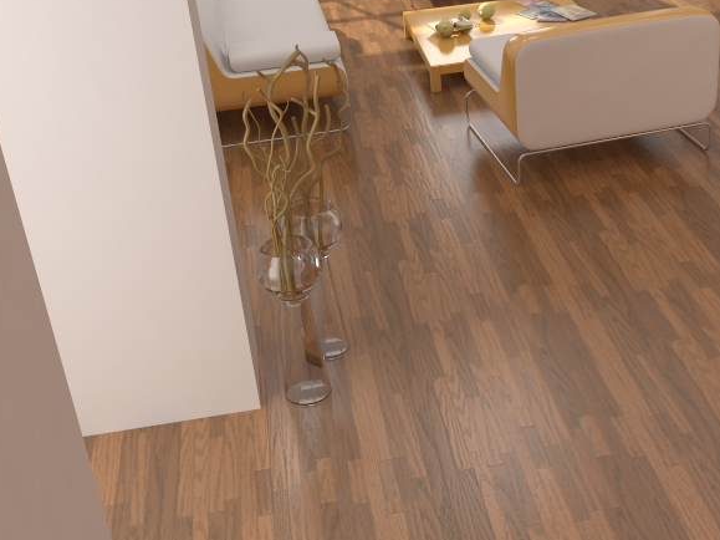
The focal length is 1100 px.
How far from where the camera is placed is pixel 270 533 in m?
3.03

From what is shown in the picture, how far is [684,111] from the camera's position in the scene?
4665 millimetres

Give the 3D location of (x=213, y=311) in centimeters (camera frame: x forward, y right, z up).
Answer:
(334, -44, -12)

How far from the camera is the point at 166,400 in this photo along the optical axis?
3.47 metres

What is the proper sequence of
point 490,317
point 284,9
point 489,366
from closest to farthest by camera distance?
point 489,366, point 490,317, point 284,9

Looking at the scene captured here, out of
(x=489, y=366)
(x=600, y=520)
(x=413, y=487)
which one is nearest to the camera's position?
(x=600, y=520)

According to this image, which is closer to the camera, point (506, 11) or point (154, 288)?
point (154, 288)

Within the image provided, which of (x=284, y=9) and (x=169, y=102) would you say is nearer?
(x=169, y=102)

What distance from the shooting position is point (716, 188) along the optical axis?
14.8ft

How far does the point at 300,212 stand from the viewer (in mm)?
3623

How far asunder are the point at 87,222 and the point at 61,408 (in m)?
2.33

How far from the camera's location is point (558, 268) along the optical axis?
13.4 ft

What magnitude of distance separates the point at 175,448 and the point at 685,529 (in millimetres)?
1517

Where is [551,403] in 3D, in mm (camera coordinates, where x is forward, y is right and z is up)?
(3385, 592, -413)

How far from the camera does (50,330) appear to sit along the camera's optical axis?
89cm

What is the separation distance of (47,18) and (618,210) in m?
2.46

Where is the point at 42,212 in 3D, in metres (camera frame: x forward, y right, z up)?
(3.12, -0.88, 0.16)

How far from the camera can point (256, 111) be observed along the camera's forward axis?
580 cm

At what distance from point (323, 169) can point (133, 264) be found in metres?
1.95

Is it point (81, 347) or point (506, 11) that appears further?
point (506, 11)

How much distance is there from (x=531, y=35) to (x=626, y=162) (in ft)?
2.59

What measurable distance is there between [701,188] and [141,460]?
2.56m

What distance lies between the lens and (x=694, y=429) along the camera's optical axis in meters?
3.20
